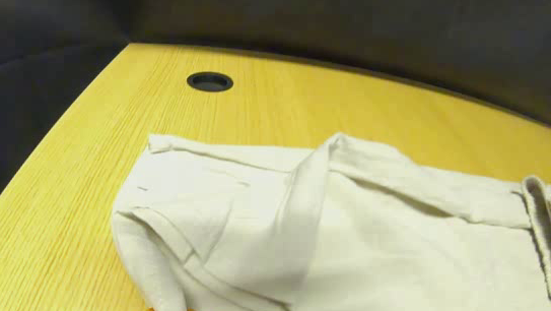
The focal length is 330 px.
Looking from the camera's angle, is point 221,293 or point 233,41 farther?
point 233,41

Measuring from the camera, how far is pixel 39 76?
0.37 metres

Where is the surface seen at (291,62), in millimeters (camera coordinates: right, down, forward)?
(31, -159, 479)

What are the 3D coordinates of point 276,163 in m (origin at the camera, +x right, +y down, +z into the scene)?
(0.001, 0.006, 0.247)

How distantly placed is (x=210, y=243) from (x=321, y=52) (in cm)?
41.5

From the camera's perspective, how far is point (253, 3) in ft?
1.36

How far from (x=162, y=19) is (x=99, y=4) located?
94 mm

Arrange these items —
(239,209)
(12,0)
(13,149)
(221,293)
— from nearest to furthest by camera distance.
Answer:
(221,293) < (239,209) < (12,0) < (13,149)

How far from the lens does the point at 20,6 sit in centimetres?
28.8

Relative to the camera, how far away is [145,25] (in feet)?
1.34

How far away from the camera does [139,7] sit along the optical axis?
381 millimetres

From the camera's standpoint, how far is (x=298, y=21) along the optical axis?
44.5 centimetres

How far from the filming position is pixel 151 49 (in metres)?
0.43

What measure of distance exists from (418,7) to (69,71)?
0.54 m

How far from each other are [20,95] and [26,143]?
9.5 centimetres

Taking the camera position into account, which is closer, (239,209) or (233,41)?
(239,209)

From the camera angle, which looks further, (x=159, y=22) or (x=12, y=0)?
(x=159, y=22)

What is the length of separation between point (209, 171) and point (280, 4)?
327mm

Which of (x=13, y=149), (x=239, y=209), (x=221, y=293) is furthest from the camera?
(x=13, y=149)

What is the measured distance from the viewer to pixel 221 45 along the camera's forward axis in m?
0.47

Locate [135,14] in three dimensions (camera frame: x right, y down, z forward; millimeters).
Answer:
(-181, -231, 388)

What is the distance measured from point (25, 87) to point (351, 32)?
1.636 ft

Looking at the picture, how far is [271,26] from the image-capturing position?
451 mm
